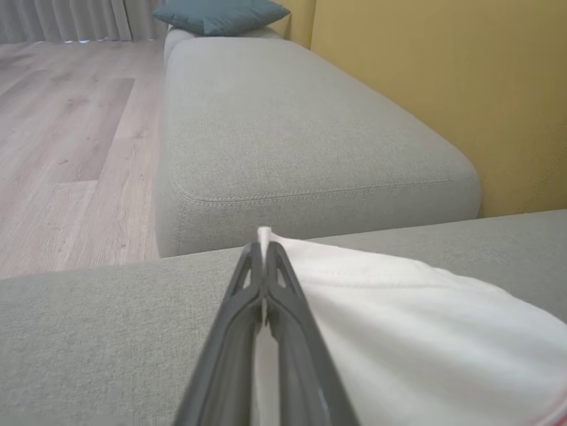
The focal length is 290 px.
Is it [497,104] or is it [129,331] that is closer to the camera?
[129,331]

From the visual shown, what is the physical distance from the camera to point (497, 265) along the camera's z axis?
0.283m

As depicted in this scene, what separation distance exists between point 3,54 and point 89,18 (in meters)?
0.842

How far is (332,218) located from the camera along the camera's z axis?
17.31 inches

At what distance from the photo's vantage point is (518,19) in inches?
19.62

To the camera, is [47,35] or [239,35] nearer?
[239,35]

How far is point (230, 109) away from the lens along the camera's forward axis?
569 millimetres

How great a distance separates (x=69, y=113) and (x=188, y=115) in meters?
1.212

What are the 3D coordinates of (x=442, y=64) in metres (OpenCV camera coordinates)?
(0.343, -0.320, 0.651)

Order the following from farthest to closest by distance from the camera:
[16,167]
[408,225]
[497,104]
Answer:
[16,167] → [497,104] → [408,225]

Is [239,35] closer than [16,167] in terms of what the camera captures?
No

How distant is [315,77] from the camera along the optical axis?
2.616 ft

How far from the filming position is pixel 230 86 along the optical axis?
0.668 m

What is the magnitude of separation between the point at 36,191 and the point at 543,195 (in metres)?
1.307

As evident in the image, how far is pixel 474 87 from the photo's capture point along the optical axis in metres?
0.583

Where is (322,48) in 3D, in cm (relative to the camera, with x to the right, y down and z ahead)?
(15.3, -65.6, 119.0)

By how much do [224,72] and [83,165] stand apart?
667 millimetres

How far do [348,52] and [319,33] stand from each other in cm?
28.2

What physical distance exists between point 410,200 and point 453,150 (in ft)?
0.586

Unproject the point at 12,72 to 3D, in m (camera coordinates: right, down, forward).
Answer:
(-1.858, -0.971, 1.818)

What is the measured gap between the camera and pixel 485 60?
0.559m

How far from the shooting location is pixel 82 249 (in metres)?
0.719

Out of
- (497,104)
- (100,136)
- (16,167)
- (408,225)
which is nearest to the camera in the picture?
(408,225)
